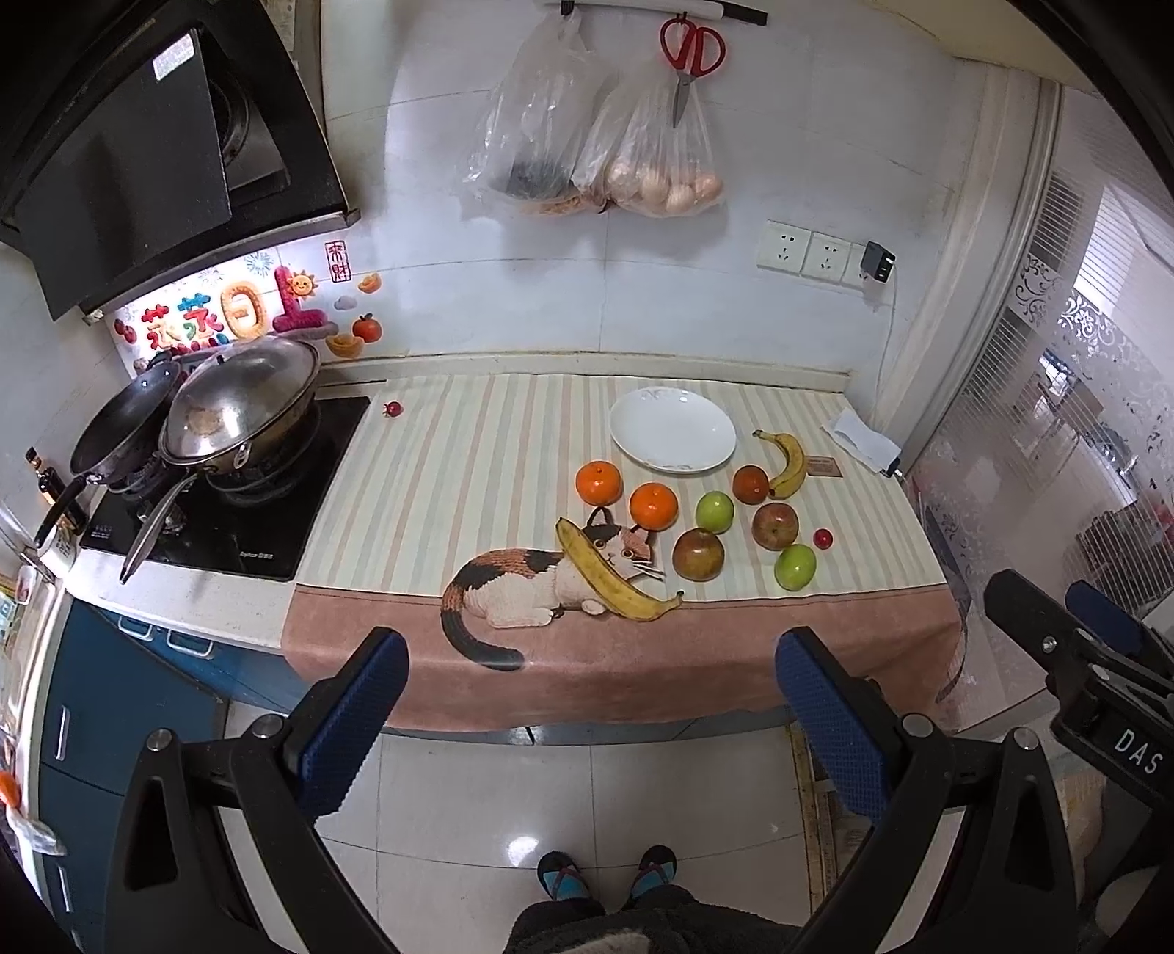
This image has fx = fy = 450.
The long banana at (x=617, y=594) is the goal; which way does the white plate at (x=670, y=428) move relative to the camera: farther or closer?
closer
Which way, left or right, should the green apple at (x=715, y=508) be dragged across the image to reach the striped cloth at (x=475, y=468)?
left
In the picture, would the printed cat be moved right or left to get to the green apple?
right
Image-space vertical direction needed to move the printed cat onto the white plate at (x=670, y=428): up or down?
up
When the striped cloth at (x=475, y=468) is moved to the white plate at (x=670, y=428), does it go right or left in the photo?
right
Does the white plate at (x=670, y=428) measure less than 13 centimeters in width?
no
